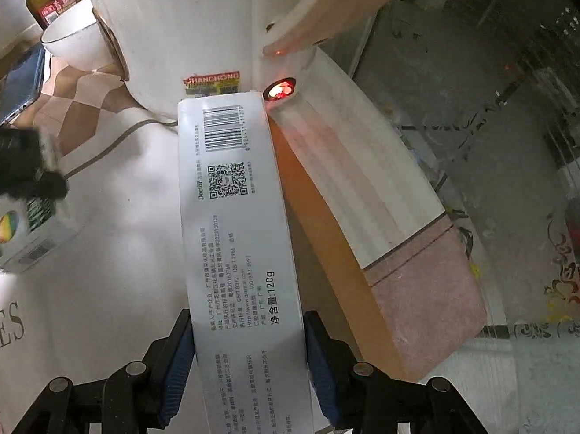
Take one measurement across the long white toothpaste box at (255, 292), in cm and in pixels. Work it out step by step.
True span ≈ 4.5 cm
Edges: (188, 302), (297, 287)
Span in the image = √((297 - 188)² + (302 - 287)²) = 110 px
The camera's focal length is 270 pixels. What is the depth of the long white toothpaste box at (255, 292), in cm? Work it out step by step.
Distance = focal length × true span / span in the image = 270 × 4.5 / 110 = 11.0 cm
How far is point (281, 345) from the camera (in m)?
0.102
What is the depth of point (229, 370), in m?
0.101
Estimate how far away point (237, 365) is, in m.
0.101
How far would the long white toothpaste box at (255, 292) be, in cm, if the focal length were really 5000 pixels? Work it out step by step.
Distance = focal length × true span / span in the image = 5000 × 4.5 / 110 = 204.5 cm
